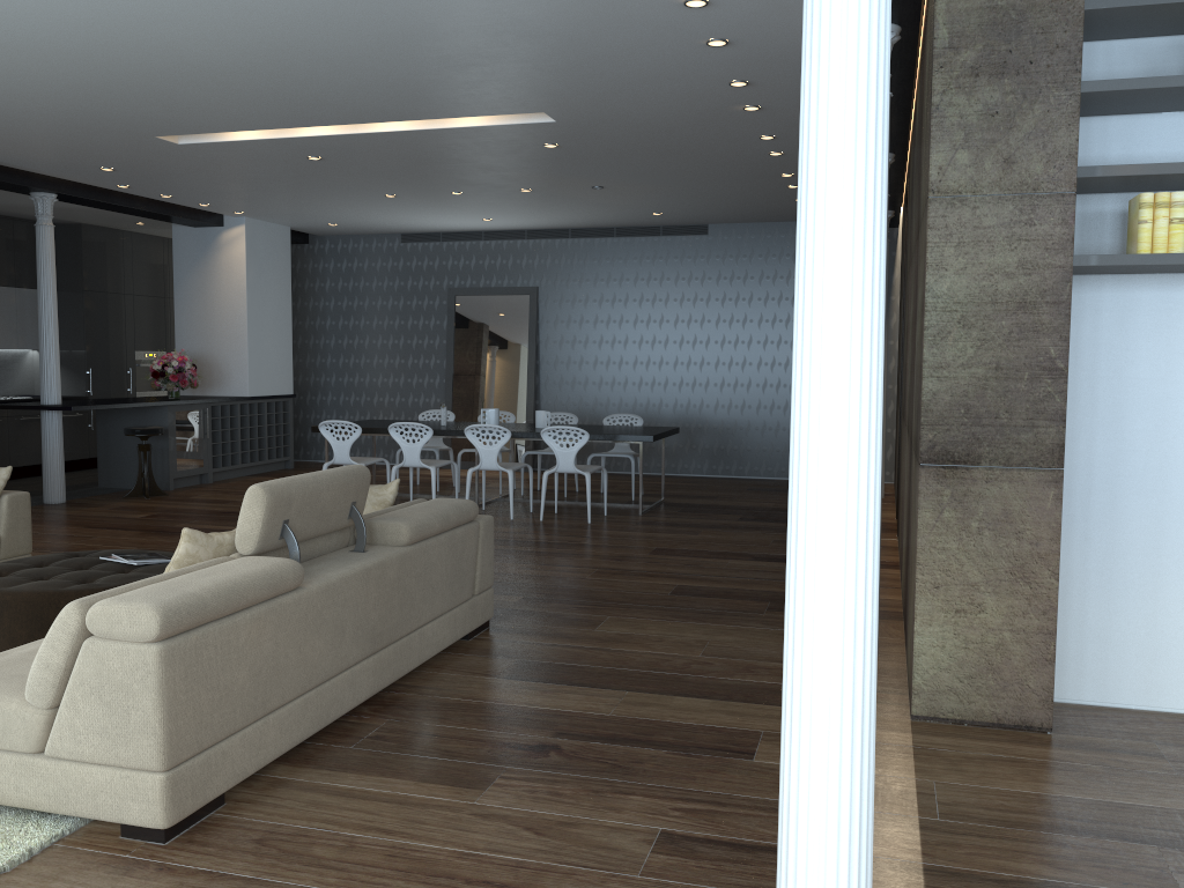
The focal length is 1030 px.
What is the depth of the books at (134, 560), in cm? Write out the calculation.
Opposite edges: (99, 557), (168, 563)
Actual size ~ 34.9 cm
Size in pixels = sqrt((168 - 99)**2 + (563 - 557)**2) = 69 px
Distance = focal length * actual size / size in pixels = 1030 * 34.9 / 69 = 521.0 cm
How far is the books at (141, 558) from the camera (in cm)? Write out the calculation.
Opposite edges: (105, 558), (169, 560)
Actual size ~ 32.7 cm
Size in pixels = sqrt((169 - 105)**2 + (560 - 558)**2) = 64 px
Distance = focal length * actual size / size in pixels = 1030 * 32.7 / 64 = 526.3 cm
